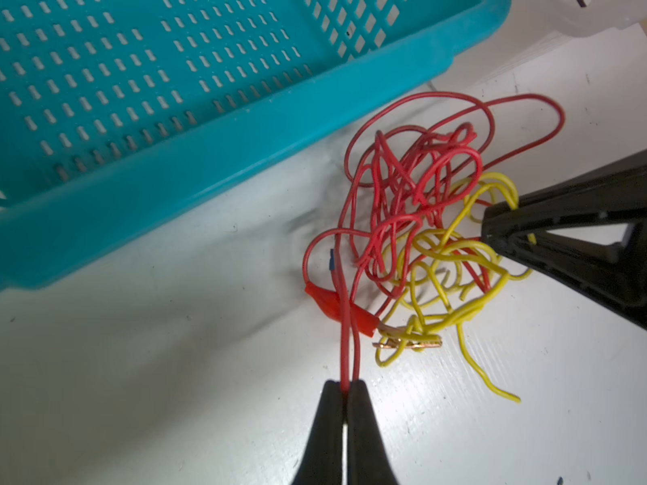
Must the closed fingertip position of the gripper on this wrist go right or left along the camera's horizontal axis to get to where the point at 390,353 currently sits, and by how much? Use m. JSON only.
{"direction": "right", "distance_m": 0.038}

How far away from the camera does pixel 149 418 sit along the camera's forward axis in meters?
0.14

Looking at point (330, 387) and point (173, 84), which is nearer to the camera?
point (330, 387)

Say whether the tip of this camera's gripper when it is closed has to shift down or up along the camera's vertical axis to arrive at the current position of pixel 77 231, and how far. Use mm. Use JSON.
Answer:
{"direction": "up", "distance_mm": 53}

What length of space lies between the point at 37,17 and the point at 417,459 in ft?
1.10

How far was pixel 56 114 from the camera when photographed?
0.533 ft

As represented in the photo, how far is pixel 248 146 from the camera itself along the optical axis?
0.07 m

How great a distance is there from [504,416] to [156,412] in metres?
0.22

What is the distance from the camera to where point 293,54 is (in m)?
0.20

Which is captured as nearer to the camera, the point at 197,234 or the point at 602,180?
the point at 602,180

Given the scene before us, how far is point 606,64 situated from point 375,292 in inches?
15.66

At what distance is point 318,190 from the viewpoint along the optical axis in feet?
0.62

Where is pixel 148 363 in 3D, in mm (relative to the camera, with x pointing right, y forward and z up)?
(-91, 150, -59)

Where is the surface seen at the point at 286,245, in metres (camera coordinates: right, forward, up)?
(-0.023, 0.176, -0.002)

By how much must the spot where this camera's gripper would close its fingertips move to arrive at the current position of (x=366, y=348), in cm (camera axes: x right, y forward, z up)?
(2.1, 8.0, -1.4)

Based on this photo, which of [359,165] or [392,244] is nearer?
[392,244]

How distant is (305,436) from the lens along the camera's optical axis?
0.515ft

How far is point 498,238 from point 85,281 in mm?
214

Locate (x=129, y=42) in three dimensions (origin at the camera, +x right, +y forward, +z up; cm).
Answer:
(-12.0, 17.9, 11.7)

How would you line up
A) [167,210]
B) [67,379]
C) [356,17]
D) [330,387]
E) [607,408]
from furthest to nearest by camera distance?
[607,408], [356,17], [67,379], [330,387], [167,210]

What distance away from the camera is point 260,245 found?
0.17m

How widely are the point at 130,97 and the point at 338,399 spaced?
19.6 cm

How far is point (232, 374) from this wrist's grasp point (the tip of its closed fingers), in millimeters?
87

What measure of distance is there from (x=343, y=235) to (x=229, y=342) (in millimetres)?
91

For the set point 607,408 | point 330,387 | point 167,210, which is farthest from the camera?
point 607,408

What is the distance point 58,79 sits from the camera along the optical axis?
166 millimetres

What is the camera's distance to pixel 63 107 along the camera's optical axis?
16.4 cm
